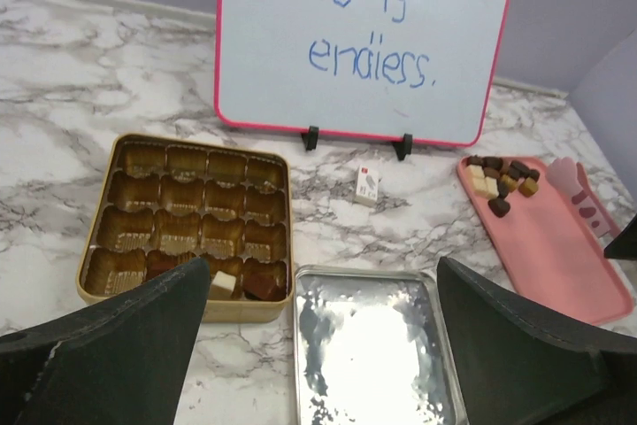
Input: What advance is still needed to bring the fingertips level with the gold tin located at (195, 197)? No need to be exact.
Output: 20 centimeters.
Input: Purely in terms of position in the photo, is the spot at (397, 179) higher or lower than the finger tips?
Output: Higher.
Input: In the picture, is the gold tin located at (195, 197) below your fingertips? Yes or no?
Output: No.
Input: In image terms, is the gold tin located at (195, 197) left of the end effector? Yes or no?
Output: Yes
